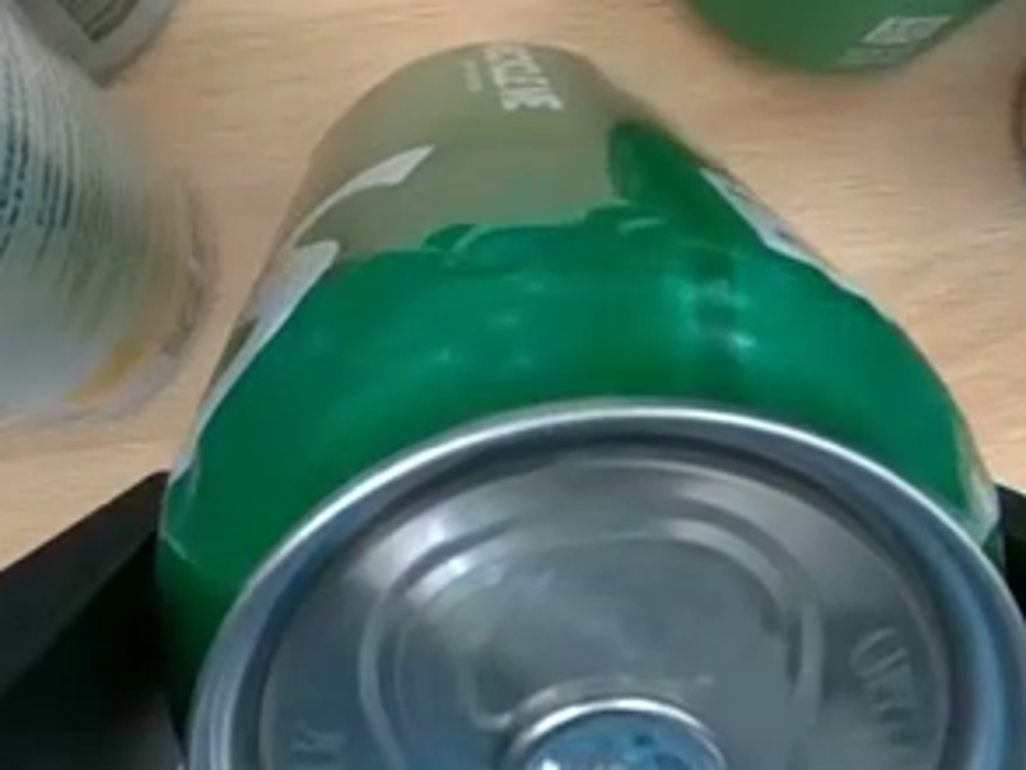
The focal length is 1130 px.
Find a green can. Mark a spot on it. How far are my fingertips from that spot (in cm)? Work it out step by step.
Where the fingertips would meet: at (544, 540), depth ~ 10.9 cm
Green can: at (593, 477), depth ~ 7.2 cm
Forward = object depth - fingertip depth = 7.2 - 10.9 = -3.7 cm
Right of the fingertips ~ 0.0 cm
Down from the fingertips ~ -1.0 cm
Distance = sqrt(forward**2 + right**2 + down**2) = sqrt((-3.7)**2 + 0.0**2 + (-1.0)**2) = 3.8 cm
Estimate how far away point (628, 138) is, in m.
0.10
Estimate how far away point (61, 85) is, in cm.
12.3
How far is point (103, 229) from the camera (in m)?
0.14
